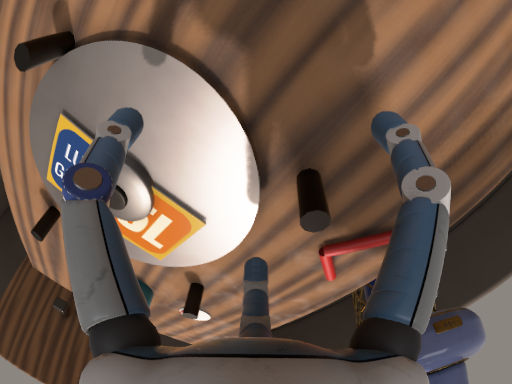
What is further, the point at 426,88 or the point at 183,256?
the point at 183,256

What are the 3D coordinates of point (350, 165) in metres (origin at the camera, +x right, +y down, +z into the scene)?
(0.078, -0.022, 0.188)

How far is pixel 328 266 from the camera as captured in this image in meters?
0.26

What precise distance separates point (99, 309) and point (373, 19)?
192mm

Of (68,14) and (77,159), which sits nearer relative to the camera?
(68,14)

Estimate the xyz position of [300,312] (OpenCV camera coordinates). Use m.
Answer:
(0.075, 0.203, 0.369)

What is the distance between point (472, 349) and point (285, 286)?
0.39m

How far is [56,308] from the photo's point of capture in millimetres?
522

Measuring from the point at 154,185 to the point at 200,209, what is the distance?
0.05 metres

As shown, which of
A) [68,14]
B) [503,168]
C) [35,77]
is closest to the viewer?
[68,14]

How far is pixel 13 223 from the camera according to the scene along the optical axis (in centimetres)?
142.0

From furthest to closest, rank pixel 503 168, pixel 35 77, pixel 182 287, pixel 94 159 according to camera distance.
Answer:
pixel 182 287 → pixel 503 168 → pixel 35 77 → pixel 94 159

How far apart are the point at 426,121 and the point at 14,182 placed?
0.51 meters

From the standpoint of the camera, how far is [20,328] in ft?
1.52

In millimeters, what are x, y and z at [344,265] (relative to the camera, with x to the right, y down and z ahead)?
(109, 90, 275)

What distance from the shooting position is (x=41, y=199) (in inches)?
9.87

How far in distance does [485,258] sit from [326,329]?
4.681ft

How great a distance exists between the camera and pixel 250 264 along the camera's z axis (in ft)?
0.57

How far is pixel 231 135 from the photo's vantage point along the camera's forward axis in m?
0.17

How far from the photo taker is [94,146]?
0.255 feet

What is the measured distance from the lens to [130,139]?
9.9 cm

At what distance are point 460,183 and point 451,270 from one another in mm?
1519

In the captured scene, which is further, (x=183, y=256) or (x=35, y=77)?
(x=183, y=256)
